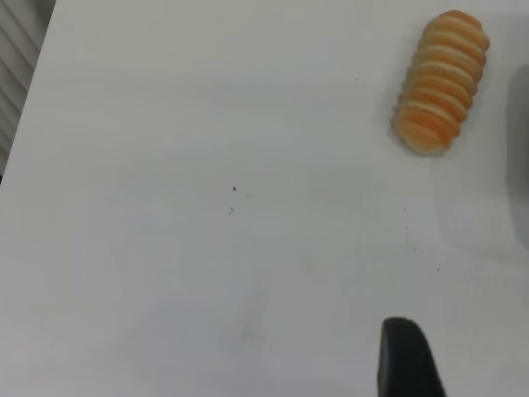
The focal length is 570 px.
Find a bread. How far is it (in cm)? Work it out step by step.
Pixel: (445, 73)
Opposite edges: (408, 71), (473, 93)
Size in the image = sqrt((473 - 408)**2 + (93 - 71)**2) = 69 px
Actual size ~ 6.2 cm
Depth = focal length * actual size / size in the image = 570 * 6.2 / 69 = 51.2 cm
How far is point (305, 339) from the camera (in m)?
0.47
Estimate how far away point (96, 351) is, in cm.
47.0
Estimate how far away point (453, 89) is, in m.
0.50
